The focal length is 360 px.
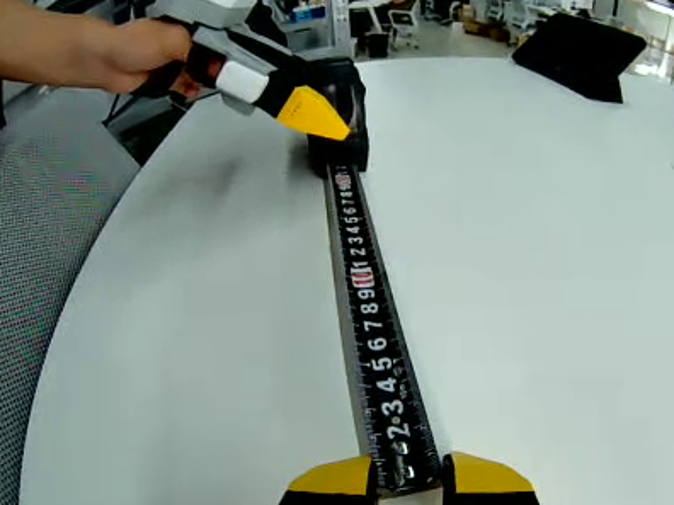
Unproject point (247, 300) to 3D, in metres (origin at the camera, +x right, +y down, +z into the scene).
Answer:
(-0.053, 0.027, 0.206)

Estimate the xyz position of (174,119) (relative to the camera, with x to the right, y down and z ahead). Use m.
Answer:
(-0.586, -0.459, 1.113)

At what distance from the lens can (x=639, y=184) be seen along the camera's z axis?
23.4cm

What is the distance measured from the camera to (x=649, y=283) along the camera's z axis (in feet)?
0.515

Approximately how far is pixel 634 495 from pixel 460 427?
84mm

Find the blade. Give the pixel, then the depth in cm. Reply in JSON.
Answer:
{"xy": [370, 339], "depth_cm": 15.4}

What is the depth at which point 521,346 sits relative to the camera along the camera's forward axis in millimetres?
150

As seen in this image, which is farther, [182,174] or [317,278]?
[182,174]

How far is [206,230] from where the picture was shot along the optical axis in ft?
0.890

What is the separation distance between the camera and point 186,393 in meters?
0.165

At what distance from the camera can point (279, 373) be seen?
16.6cm

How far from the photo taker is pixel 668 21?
2.664 metres

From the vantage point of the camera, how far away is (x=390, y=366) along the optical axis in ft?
0.457

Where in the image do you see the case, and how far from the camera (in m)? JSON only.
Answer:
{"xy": [349, 152], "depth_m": 0.280}

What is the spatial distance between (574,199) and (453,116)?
7.44 inches

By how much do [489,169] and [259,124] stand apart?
0.295 meters

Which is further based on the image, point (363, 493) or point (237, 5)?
point (237, 5)

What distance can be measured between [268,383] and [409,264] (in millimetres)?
103

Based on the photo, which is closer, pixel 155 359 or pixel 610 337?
pixel 610 337
